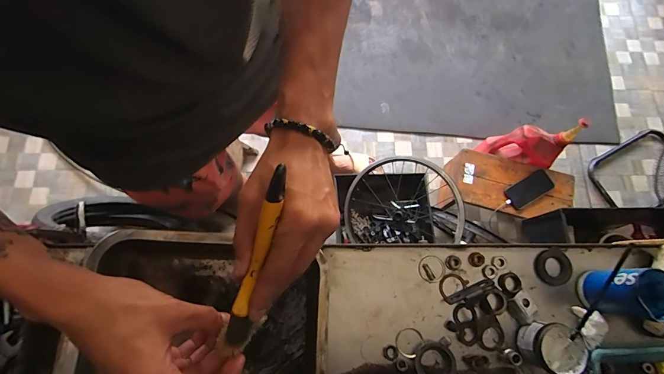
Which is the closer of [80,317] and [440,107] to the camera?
[80,317]

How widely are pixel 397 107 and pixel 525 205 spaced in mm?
630

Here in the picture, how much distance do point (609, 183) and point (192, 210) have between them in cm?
161.1

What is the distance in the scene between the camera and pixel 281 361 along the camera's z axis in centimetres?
39.7

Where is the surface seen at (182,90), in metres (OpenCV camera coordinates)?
(-0.152, -0.098, 0.348)

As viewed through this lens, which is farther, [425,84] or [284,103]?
[425,84]

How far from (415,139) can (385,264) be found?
1.113 m

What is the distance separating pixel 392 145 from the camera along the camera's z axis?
1.474 metres

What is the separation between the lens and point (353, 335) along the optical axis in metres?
0.415

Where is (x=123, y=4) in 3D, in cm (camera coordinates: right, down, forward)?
(-14.7, -12.9, 24.1)

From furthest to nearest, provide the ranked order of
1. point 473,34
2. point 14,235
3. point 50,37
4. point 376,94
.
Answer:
point 473,34, point 376,94, point 14,235, point 50,37

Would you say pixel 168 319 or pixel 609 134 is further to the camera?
pixel 609 134

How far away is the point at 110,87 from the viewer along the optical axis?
11.76 inches

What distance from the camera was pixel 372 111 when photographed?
1.476 m

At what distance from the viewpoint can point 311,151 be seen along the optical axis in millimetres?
303

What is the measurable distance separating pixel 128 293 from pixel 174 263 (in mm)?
137

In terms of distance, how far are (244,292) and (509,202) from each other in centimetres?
111.6

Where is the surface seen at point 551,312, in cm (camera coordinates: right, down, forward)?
(27.9, 15.9, 43.6)

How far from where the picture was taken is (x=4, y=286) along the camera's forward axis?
0.809 ft

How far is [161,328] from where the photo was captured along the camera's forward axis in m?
0.276

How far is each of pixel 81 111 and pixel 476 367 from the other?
0.495 meters

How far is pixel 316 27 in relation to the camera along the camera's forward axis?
30.3cm

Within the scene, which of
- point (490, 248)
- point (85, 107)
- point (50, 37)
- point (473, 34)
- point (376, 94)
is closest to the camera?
point (50, 37)
